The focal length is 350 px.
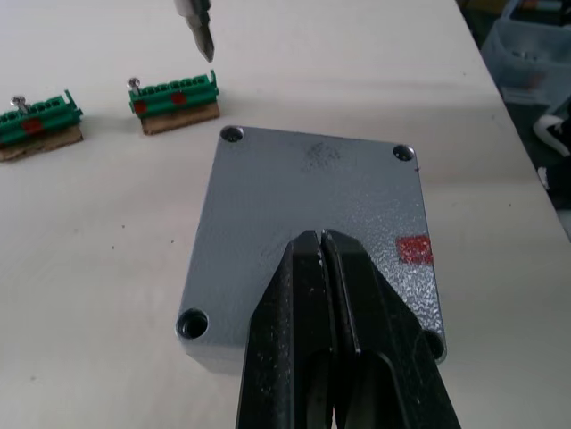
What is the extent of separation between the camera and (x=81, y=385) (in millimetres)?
131

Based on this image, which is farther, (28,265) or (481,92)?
(481,92)

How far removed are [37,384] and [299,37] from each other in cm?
24.6

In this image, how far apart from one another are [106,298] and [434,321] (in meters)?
0.128

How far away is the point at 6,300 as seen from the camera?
0.144m

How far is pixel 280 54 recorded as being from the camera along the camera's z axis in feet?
0.781

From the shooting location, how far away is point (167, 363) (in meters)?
0.138

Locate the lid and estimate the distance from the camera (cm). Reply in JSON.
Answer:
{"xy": [312, 205], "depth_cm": 11.1}

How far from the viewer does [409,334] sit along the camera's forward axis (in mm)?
63

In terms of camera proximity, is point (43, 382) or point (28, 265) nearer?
point (43, 382)

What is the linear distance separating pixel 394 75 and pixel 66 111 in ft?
0.659

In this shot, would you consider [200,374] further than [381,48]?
No

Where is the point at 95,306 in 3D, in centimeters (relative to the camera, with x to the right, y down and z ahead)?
(-8.0, 3.9, 14.6)

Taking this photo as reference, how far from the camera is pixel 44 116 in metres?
0.178

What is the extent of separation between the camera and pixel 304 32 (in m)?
0.252

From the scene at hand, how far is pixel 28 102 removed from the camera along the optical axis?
200 mm

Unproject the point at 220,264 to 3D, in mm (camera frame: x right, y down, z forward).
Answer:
(-18, 15, 98)

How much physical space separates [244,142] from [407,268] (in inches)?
2.72
